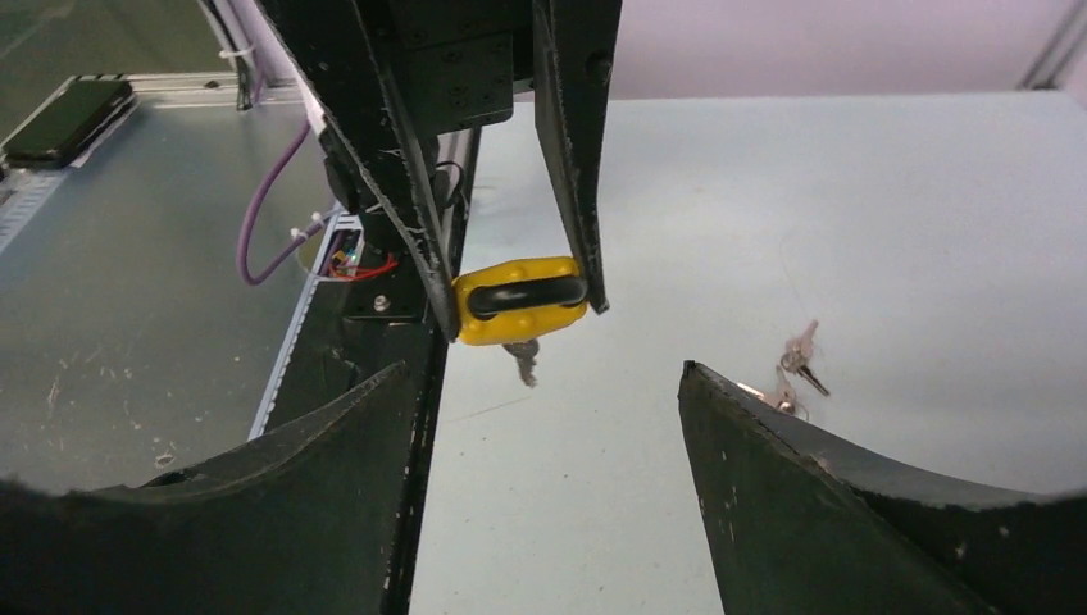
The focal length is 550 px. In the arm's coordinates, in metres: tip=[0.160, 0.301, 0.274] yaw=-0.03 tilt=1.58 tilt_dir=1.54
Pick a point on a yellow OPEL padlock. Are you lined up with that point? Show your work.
Yellow OPEL padlock: at (522, 295)
Where the gripper would land, going straight down: (553, 595)
Offset right in the image ~ -0.007 m
Offset up in the image ~ 0.034 m
Image right, in the arm's axes = (cos(yaw), sin(yaw)) = (cos(-0.03), sin(-0.03)) = (1.000, -0.030)
Image up, in the arm's axes = (-sin(yaw), cos(yaw)) = (0.030, 1.000)
Move = offset right * image right + offset up * image up = -0.007 * (1.000, -0.030) + 0.034 * (0.030, 1.000) = (-0.006, 0.034) m
New position = tip + move = (0.160, 0.301) + (-0.006, 0.034) = (0.154, 0.335) m
Distance to move = sqrt((-0.006)**2 + 0.034**2) = 0.035 m
Lined up (within 0.02 m)? 0.035 >= 0.02, so no
